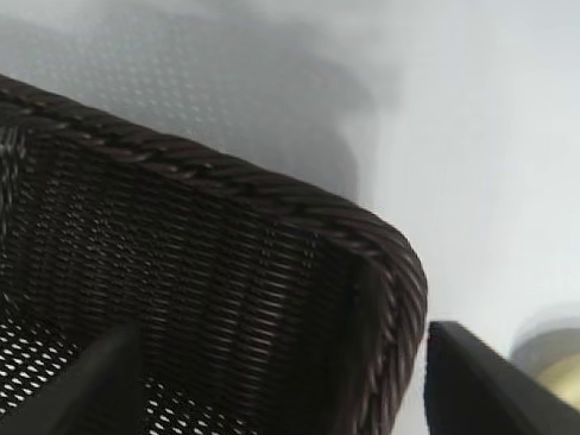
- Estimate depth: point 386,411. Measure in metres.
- 0.215 m.
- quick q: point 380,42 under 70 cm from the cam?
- Yes.
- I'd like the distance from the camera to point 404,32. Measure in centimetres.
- 30.5 cm.
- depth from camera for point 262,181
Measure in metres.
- 0.219 m.
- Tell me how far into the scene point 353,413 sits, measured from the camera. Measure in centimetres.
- 22.3 cm.
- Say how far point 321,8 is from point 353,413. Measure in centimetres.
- 20.1 cm.
